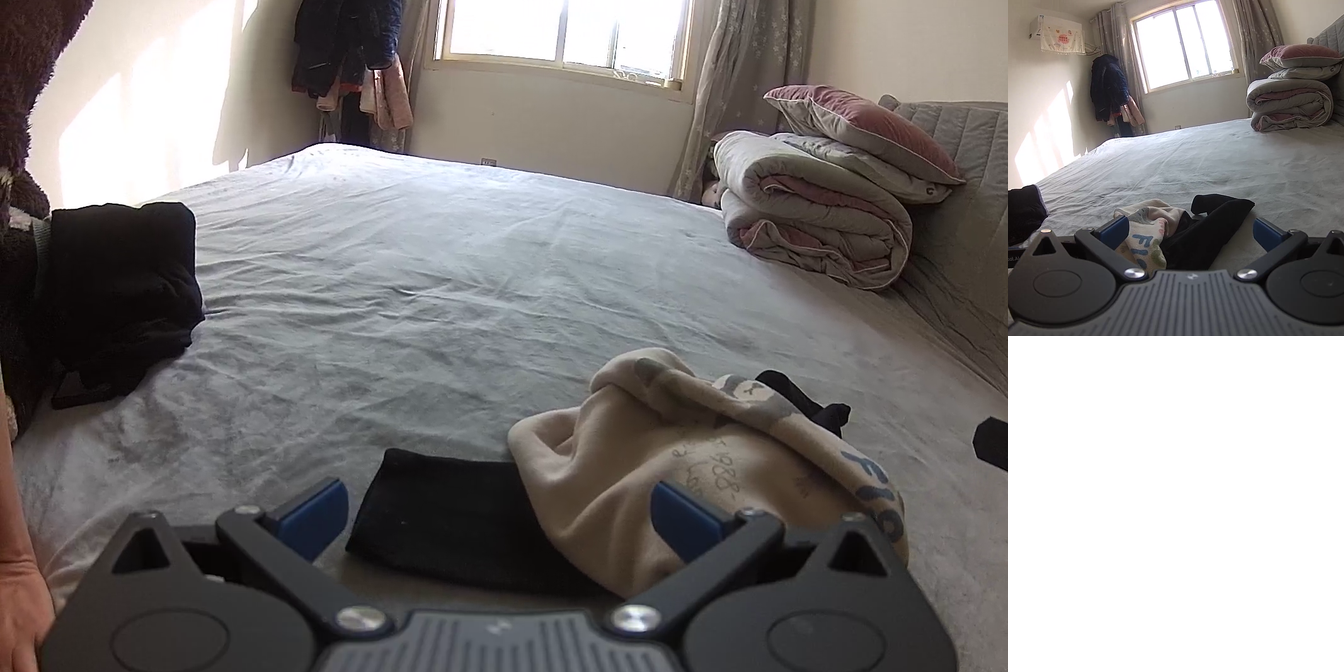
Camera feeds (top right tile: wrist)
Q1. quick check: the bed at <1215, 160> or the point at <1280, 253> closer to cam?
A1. point at <1280, 253>

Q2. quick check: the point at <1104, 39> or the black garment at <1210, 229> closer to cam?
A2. black garment at <1210, 229>

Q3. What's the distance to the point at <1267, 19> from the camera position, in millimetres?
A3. 1692

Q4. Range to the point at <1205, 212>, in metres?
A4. 0.381

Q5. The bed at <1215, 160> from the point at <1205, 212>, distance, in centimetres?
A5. 35.9

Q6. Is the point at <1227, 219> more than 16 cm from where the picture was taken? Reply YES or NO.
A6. YES

